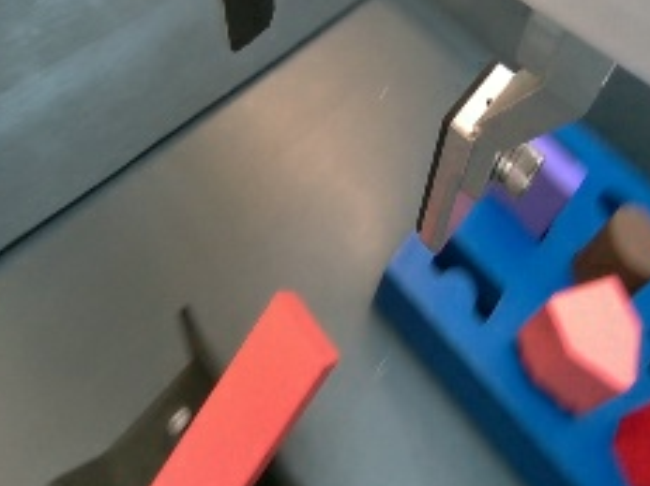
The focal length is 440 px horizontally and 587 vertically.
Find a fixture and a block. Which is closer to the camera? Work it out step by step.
Fixture: pixel (125, 478), depth ≈ 28.5 cm
Block: pixel (229, 428), depth ≈ 23.5 cm
Depths: 23.5 < 28.5
Answer: block
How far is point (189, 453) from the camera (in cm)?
24.2
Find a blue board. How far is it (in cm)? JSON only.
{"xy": [496, 358], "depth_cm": 30.5}
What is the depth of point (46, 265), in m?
0.348
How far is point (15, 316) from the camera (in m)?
0.328
